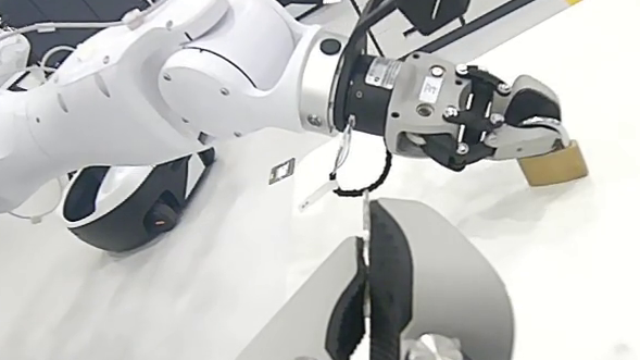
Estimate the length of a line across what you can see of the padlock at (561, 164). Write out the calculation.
Real size ≈ 4.2 cm
Opposite edges: (525, 177), (582, 157)
Size in the image = √((582 − 525)² + (177 − 157)²) = 60 px
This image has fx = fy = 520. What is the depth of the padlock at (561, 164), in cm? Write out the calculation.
Distance from the camera = focal length × real size / size in the image = 520 × 4.2 / 60 = 36.4 cm
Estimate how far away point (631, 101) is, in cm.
40.6
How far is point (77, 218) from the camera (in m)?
2.27
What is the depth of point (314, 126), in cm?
38.1
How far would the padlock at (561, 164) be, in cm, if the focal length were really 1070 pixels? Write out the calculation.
Distance from the camera = focal length × real size / size in the image = 1070 × 4.2 / 60 = 74.9 cm
